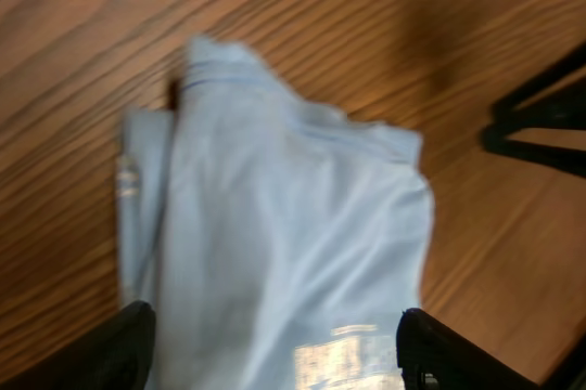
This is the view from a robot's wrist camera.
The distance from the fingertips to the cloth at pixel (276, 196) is 111 millimeters.
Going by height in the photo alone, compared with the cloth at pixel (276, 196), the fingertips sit lower.
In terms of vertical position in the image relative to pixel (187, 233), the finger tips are further down.
